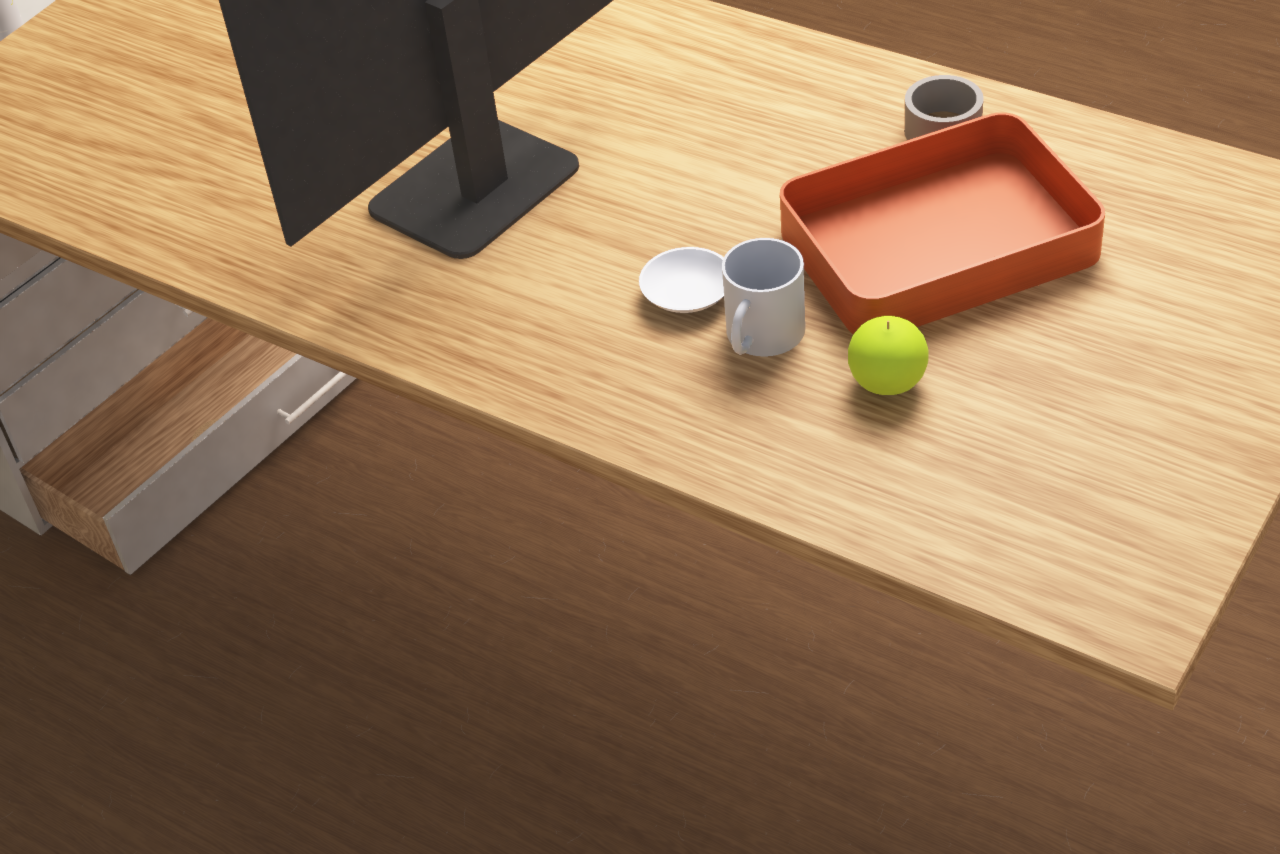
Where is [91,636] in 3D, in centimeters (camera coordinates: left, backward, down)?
(85.0, -307.9, 32.5)

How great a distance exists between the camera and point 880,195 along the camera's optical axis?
2.292 meters

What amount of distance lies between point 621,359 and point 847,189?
353mm

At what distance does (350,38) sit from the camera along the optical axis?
6.843ft

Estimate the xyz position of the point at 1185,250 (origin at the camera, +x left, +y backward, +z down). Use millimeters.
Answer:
(-601, -2188, -194)

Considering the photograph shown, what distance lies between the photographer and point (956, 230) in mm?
2238

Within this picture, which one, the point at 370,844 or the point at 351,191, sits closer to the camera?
the point at 351,191

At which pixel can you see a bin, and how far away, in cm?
(941, 222), 225.0 cm

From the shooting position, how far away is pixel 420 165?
2.392 meters

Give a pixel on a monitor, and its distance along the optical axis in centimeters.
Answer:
(391, 99), 217.7 centimeters

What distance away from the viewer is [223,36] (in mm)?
2639

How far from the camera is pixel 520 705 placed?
2.917 m

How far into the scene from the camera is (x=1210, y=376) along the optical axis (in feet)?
6.726

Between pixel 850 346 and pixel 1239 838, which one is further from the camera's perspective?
pixel 1239 838

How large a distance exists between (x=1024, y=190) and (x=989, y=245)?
10.5 cm

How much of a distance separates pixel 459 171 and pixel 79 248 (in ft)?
1.519

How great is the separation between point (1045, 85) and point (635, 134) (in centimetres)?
166.6

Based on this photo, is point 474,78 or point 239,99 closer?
point 474,78

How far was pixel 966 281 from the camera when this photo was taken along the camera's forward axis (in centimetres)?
212.0
